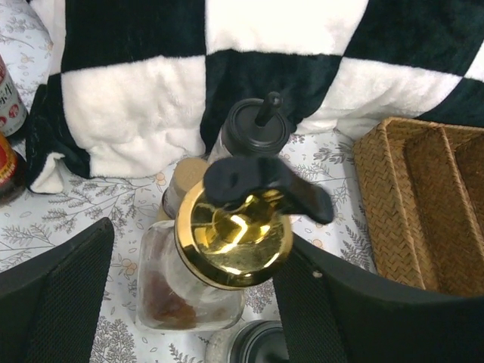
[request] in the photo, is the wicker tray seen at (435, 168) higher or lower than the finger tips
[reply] Higher
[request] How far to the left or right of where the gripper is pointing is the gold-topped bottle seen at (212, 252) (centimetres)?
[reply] right by 0.7
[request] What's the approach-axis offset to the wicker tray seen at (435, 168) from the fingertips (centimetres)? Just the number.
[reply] 19.2
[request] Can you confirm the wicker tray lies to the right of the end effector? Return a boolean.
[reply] True
